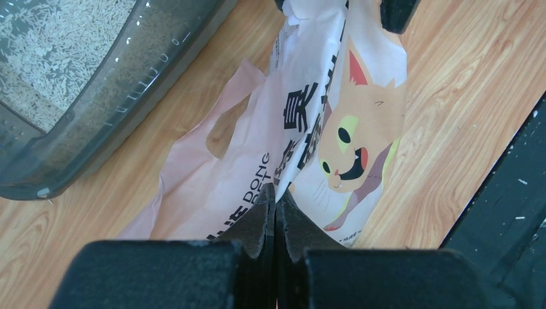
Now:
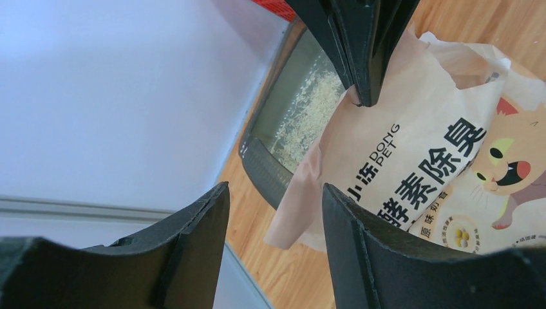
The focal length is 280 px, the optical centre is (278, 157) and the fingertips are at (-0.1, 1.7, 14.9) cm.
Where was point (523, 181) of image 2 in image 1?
[364, 173]
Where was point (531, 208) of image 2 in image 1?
[362, 205]
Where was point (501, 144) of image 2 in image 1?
[349, 124]
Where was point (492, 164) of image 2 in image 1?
[340, 150]
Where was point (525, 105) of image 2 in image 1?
[377, 76]
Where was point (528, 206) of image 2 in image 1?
[362, 203]
